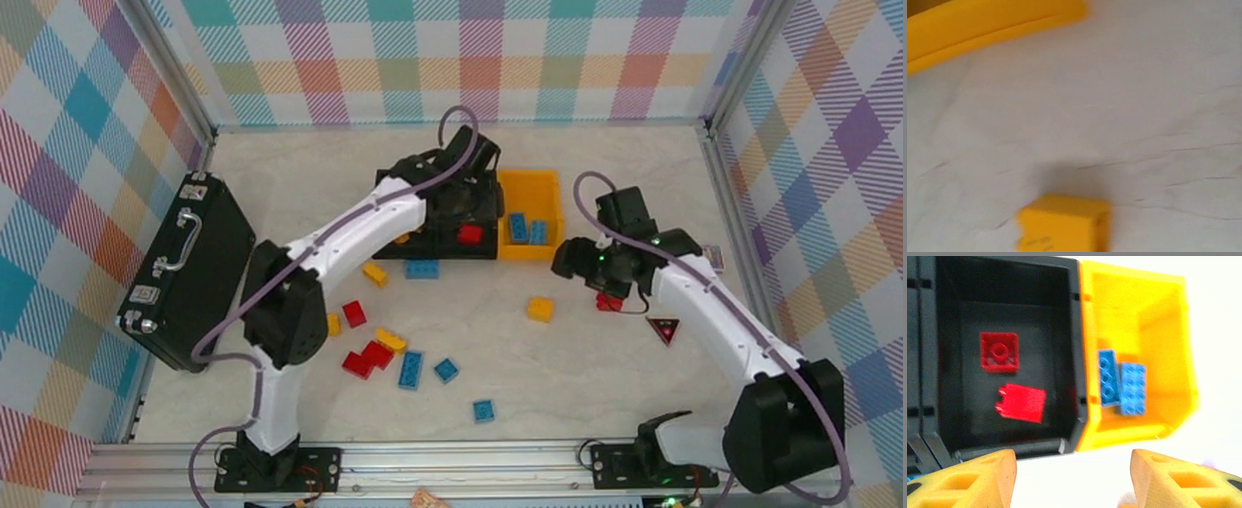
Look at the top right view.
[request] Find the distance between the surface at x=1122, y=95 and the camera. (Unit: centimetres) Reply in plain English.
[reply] In this image, the depth of the surface at x=1122, y=95 is roughly 20.8cm.
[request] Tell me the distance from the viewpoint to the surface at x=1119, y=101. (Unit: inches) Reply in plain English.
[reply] From where the picture was taken, the surface at x=1119, y=101 is about 8.2in away.
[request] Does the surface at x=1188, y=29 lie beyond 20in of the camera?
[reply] No.
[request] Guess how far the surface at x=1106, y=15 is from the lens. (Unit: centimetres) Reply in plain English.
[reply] The camera sees the surface at x=1106, y=15 at a depth of 20.7cm.
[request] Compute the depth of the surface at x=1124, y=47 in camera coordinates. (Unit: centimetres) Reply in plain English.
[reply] The camera sees the surface at x=1124, y=47 at a depth of 20.5cm.
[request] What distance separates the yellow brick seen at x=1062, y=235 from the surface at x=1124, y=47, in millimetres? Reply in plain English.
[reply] The distance separating the yellow brick seen at x=1062, y=235 and the surface at x=1124, y=47 is roughly 98mm.
